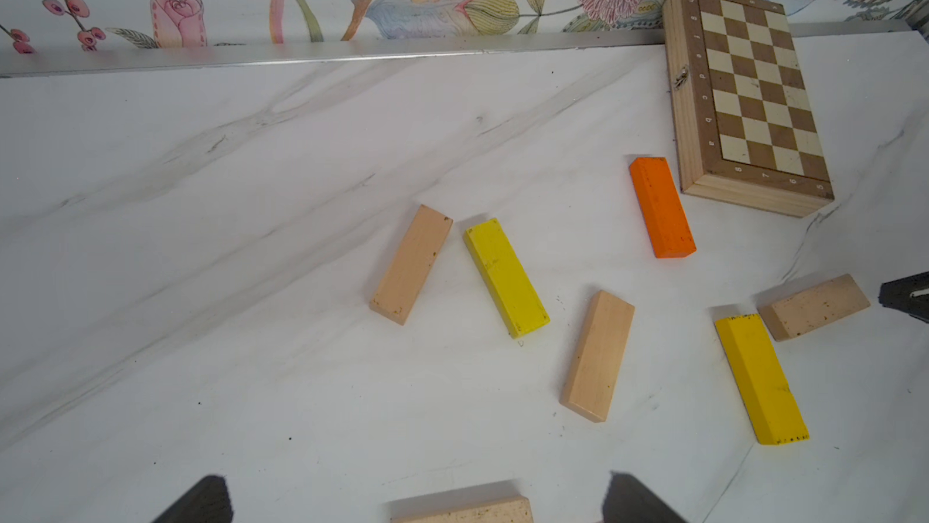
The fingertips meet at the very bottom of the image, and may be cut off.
Does the end effector need a leftward or rightward shift to align with the yellow block seen at column 762, row 383? Use a full sentence. -> To line up with the yellow block seen at column 762, row 383, the gripper must shift right.
left or right to line up w/ the orange block seen at column 665, row 217? Use a full sentence. -> Compared with the jaws, the orange block seen at column 665, row 217 is off to the right.
How far forward, along the gripper's axis, is the yellow block seen at column 762, row 383 from the tips of the jaws? Use a full sentence. -> Counting only the direction the gripper points, the yellow block seen at column 762, row 383 is ahead of the jaw tips by 17 centimetres.
